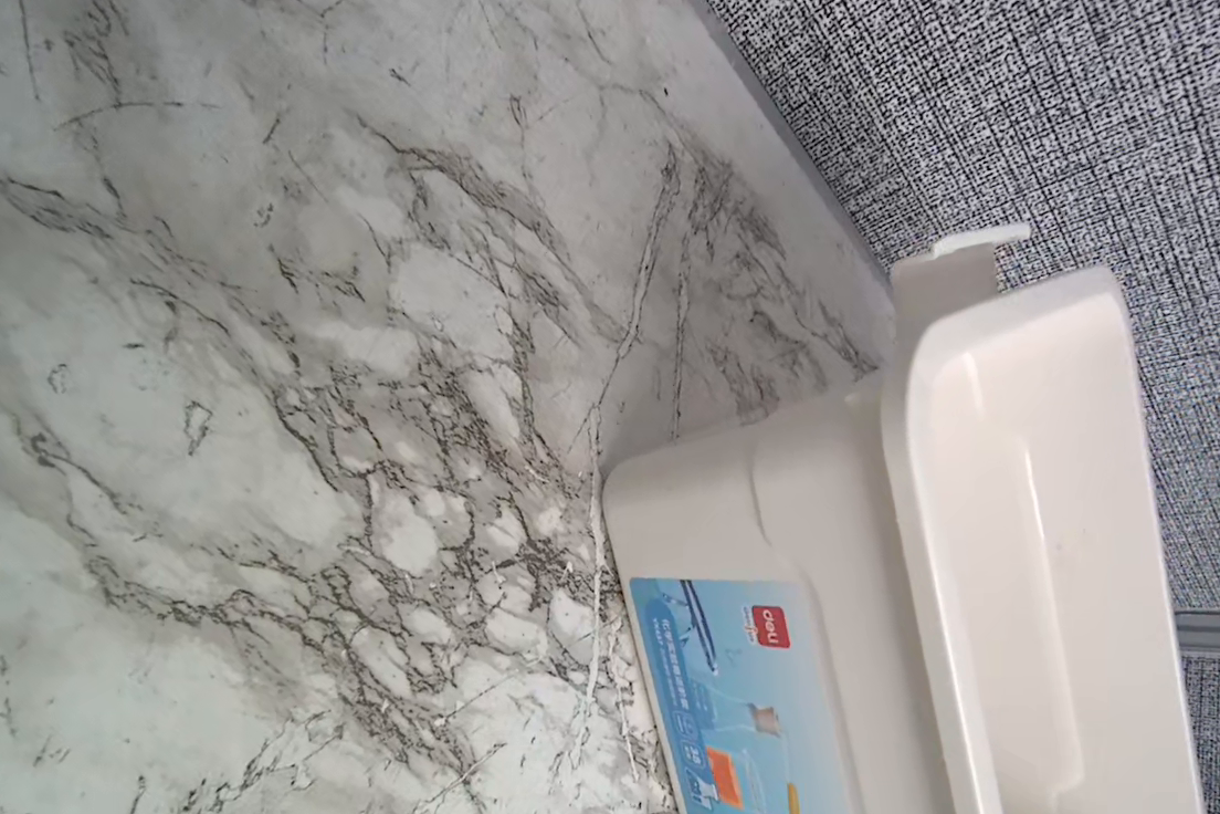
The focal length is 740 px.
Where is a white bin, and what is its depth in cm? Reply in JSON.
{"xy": [890, 562], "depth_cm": 23.0}
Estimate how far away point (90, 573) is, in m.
0.223
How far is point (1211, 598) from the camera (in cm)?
81.9
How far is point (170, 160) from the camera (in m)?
0.244
